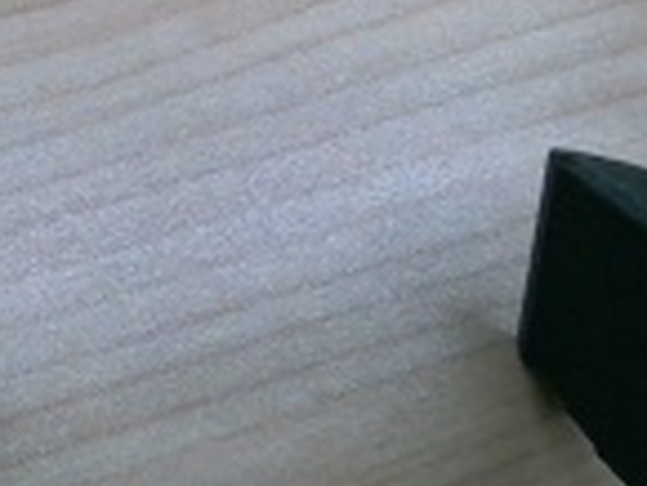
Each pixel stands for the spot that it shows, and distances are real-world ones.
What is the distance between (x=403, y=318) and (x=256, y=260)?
1.8 centimetres

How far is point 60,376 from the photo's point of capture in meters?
0.104

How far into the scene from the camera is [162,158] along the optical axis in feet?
0.385

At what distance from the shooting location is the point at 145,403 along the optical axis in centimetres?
10.6

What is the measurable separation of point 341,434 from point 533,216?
3.7cm

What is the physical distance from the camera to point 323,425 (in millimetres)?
109

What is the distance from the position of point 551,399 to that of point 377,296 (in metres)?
0.021

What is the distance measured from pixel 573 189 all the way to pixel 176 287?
0.044 meters

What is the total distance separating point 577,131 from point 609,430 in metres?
0.051

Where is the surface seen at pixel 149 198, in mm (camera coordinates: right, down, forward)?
(-21, -5, 115)

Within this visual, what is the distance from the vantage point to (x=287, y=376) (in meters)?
0.110

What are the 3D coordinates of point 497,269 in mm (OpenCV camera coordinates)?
(19, 3, 122)

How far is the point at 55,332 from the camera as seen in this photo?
0.106m

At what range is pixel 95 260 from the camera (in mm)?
110

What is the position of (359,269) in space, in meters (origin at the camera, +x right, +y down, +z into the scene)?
(0.004, 0.003, 0.117)

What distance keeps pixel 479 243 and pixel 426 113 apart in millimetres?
18

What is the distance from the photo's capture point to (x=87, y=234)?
4.39 inches

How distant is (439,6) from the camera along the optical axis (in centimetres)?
13.5
